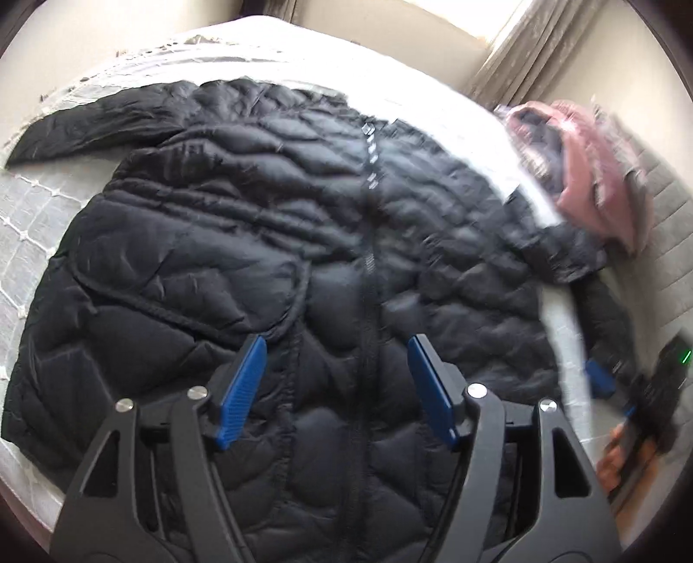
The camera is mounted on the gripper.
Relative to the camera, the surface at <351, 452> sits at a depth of 14.5 cm.
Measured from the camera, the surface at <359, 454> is 14.6 cm away.
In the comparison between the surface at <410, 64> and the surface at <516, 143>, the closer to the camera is the surface at <516, 143>.
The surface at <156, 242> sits 16.5 cm from the camera.
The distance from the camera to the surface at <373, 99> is 52.7 cm.
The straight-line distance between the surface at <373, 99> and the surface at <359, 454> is 65.9 cm.
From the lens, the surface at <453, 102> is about 87.5 cm away.
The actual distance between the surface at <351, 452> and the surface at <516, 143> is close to 120.9 cm.
